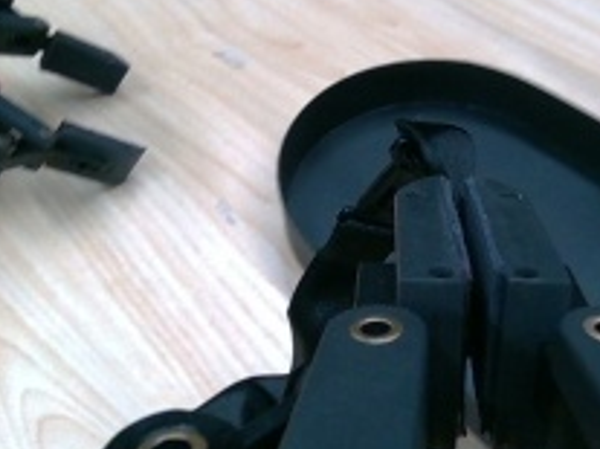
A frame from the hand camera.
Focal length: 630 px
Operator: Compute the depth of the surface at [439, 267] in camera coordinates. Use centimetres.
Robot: About 7.8 cm from the camera.
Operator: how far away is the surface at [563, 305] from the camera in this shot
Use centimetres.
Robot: The surface at [563, 305] sits about 7.2 cm away.
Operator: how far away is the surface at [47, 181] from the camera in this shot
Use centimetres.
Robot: About 33.8 cm from the camera.
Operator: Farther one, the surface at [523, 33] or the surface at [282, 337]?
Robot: The surface at [523, 33] sits farther back.
